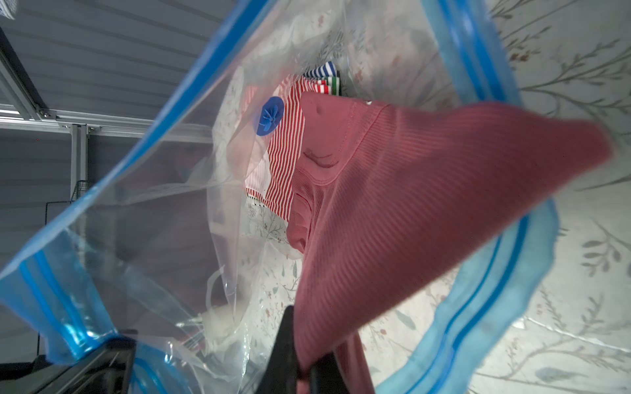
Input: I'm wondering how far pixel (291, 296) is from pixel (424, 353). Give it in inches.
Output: ~9.7 inches
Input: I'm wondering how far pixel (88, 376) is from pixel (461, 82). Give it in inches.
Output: ~11.5 inches
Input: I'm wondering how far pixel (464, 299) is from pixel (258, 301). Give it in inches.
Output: ~18.1 inches
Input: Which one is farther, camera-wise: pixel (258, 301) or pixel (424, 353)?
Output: Pixel (258, 301) sits farther back.
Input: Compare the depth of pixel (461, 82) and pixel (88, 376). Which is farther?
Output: I think pixel (461, 82).
